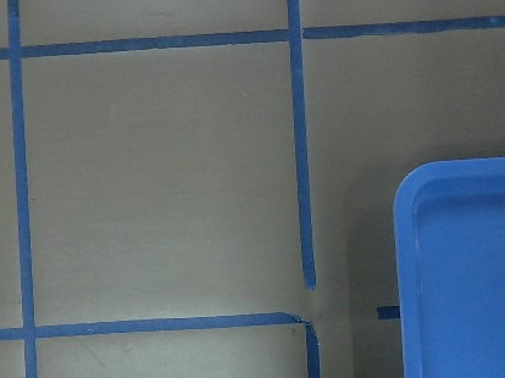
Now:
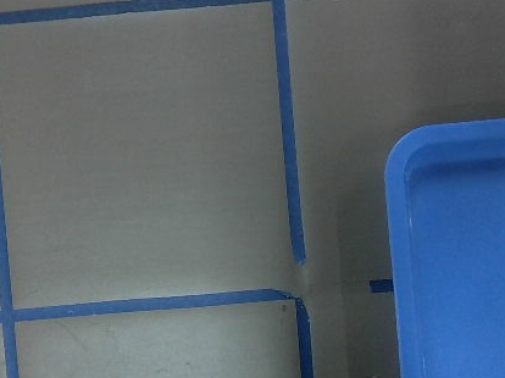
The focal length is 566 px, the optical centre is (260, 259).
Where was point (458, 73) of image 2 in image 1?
[464, 112]
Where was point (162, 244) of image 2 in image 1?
[179, 267]
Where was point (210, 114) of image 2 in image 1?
[228, 145]
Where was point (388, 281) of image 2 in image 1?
[395, 307]
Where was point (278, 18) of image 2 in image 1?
[295, 57]
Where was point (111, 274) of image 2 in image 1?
[130, 295]
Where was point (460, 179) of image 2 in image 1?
[465, 212]
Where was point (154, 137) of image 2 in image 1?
[174, 165]
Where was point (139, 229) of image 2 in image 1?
[158, 253]
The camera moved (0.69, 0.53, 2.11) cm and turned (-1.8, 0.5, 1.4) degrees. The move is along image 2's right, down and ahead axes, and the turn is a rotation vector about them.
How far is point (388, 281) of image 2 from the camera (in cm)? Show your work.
Same point in image 1: (395, 307)
Lens distortion: small
With the camera's turn undone = (395, 307) rotated by (1.8, -0.5, -1.4) degrees = (390, 286)
Disparity in y = 286 - 281 = 5 px, too small to triangulate
Estimated depth ≈ 45.8 cm
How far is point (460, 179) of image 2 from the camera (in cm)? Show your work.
Same point in image 1: (465, 212)
Lens distortion: small
With the camera's turn undone = (465, 212) rotated by (1.8, -0.5, -1.4) degrees = (459, 189)
Disparity in y = 189 - 179 = 10 px
Pixels from centre = 189 - 259 = -70 px
Depth = (focal length · move down - pixels from centre · move ahead) / disparity = (566 · 0.53 - (-70) · 2.11) / 10 = (299.98 - (-147.7)) / 10 = 447.68 / 10 = 44.8 cm
